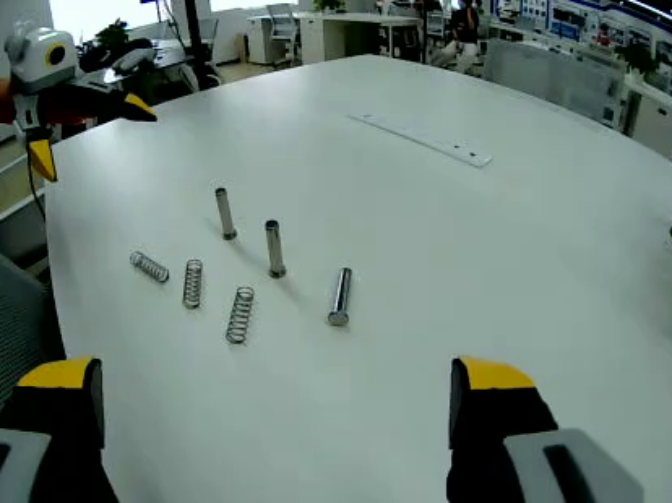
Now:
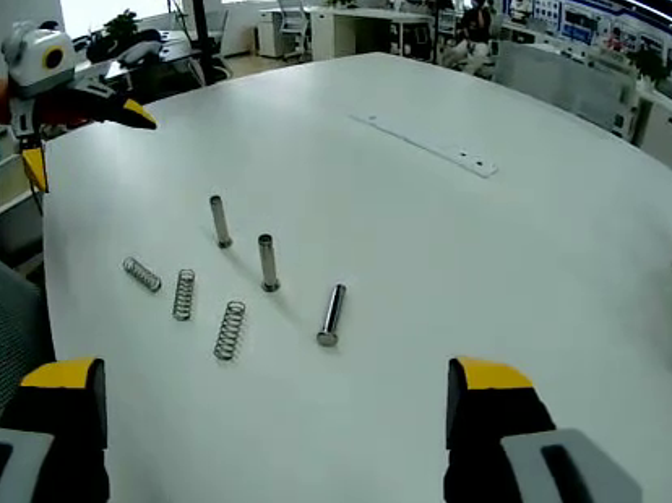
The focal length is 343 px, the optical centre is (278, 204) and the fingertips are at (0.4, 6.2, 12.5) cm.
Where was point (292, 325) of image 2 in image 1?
[301, 309]
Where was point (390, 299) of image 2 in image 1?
[394, 282]
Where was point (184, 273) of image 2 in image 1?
[191, 263]
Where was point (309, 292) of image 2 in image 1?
[315, 280]
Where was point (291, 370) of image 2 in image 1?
[298, 357]
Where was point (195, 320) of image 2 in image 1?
[204, 308]
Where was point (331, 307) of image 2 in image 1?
[339, 290]
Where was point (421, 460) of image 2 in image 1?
[425, 452]
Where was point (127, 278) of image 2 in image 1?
[135, 271]
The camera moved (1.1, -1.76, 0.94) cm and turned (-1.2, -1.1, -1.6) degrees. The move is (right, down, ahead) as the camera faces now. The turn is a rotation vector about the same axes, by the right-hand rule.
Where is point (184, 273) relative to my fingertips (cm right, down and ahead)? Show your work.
Same point in image 1: (191, 263)
Lens distortion: small
Corrected for the turn = (191, 263) rotated by (1.2, 1.1, 1.6) degrees = (197, 253)
Parallax in y = 253 - 273 = -20 px
Pixels from centre = 253 - 204 = 49 px
Depth = (focal length × move down - pixels from centre × move ahead) / parallax = (343 × (-1.76) - 49 × 0.94) / (-20) = (-603.68 - 46.06) / (-20) = -649.74 / (-20) = 32.5 cm
Right of the camera ≈ -9.3 cm
Down from the camera ≈ 6.8 cm
From the fingertips = (right, down, depth) - fingertips = (-9.3, 6.8, 32.5) - (0.4, 6.2, 12.5) = (-9.7, 0.6, 20.0) cm
Is that point where the fingertips would close? no
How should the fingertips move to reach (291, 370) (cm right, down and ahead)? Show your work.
Same point in image 1: (298, 357)
Lens distortion: too large to triangulate
Depth ≈ 23.7 cm
Right of the camera ≈ 1.0 cm
Down from the camera ≈ 12.5 cm
From the fingertips = (right, down, depth) - fingertips = (1.0, 12.5, 23.7) - (0.4, 6.2, 12.5) = (0.6, 6.3, 11.2) cm
Is that point where the fingertips would close? no
